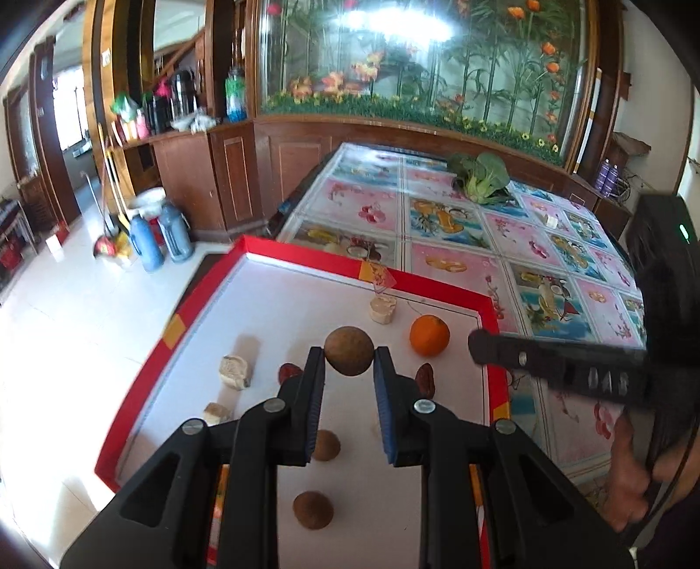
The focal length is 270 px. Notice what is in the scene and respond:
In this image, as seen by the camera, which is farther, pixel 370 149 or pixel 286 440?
pixel 370 149

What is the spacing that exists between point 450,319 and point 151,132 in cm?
166.6

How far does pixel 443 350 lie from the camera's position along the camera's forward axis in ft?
0.721

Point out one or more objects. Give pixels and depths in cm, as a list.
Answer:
- round brown fruit (348, 350): 11.2 cm
- fruit-print cloth (516, 228): 40.8 cm
- leafy green vegetable (481, 175): 42.2 cm
- red-rimmed white tray (280, 258): 26.8 cm

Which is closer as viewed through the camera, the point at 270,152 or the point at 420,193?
the point at 420,193

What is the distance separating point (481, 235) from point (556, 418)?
11.28 inches

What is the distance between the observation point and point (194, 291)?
0.655 ft

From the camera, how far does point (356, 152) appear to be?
58.7 cm

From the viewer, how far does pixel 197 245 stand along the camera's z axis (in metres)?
1.503

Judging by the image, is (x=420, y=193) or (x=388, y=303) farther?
(x=420, y=193)

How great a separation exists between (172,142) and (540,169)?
6.510 ft

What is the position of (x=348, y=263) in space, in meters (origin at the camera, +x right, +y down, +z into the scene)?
(0.001, -0.024, 0.254)

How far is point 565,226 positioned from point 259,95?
1.408m

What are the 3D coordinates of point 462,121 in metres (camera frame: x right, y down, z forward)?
(0.581, -0.844, 1.075)

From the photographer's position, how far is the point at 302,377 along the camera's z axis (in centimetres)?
9.2

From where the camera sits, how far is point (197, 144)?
106.0 cm

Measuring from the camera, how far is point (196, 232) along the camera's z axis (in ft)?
4.782

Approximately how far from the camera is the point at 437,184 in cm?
49.9
